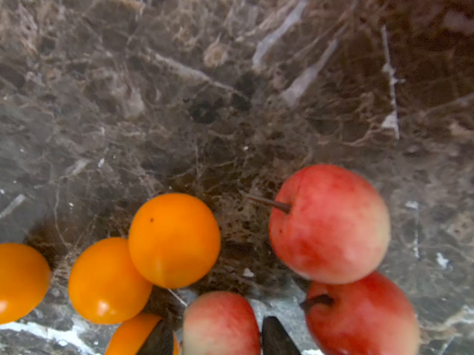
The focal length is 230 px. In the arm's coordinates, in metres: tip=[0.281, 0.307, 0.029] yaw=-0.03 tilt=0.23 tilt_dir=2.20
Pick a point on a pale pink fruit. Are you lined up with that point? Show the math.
Pale pink fruit: pixel (221, 341)
Going straight down, the gripper lands at: (218, 331)
Offset right in the picture ≈ 0.002 m
Offset up in the picture ≈ 0.008 m (measured parallel to the ground, though from here the point appears below the landing spot)
Picture right, in the arm's axes = (cos(yaw), sin(yaw)) = (cos(-0.03), sin(-0.03)) = (1.000, -0.030)
Picture up, in the arm's axes = (-sin(yaw), cos(yaw)) = (0.030, 1.000)
Move = offset right × picture right + offset up × picture up = 0.002 × (1.000, -0.030) + 0.008 × (0.030, 1.000) = (0.002, 0.008) m
New position = tip + move = (0.281, 0.307) + (0.002, 0.008) = (0.283, 0.315) m
Length of the move = √(0.002² + 0.008²) = 0.008 m
Lined up (within 0.02 m)? 0.008 < 0.02, so yes
